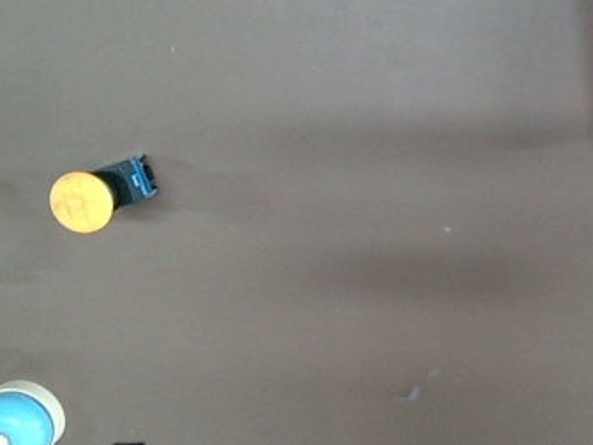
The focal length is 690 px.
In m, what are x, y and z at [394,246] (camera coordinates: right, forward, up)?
(0.072, 0.496, -0.017)

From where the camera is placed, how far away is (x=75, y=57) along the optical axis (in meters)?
0.501

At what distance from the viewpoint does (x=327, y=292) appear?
51.5 cm

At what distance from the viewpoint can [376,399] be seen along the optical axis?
533 millimetres

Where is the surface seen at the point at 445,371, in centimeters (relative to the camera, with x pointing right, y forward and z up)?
(11.5, 51.6, -11.5)

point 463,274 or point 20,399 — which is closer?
point 463,274

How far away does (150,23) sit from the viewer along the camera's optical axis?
1.589 ft

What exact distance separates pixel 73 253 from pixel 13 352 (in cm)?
10.2

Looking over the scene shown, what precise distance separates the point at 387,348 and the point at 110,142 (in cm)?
25.3

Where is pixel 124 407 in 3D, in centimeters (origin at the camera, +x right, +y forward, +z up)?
(-13.5, 57.4, -14.8)

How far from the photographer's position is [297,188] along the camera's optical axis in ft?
1.632

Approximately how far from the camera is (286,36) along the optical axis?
0.469 meters

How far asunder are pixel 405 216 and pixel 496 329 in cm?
11.2

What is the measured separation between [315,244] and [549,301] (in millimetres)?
179

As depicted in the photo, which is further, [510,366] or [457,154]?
[510,366]

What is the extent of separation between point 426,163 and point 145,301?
0.238m

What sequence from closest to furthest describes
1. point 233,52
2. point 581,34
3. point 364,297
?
point 581,34
point 233,52
point 364,297

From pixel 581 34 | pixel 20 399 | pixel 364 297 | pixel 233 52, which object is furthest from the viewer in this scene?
pixel 20 399

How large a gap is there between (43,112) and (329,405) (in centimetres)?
30.3

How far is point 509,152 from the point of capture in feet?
1.517

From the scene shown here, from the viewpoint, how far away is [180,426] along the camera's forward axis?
570 millimetres

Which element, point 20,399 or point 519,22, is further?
point 20,399

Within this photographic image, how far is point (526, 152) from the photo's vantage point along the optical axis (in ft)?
1.508
